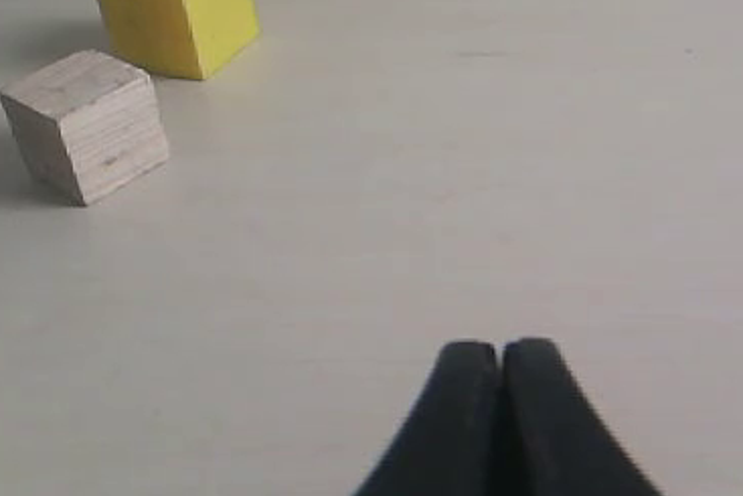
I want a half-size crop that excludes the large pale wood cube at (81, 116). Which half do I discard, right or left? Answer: left
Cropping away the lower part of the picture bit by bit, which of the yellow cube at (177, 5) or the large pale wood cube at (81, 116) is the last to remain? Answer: the yellow cube
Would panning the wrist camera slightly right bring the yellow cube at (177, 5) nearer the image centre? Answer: no
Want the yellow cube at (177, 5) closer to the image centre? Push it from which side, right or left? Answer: left
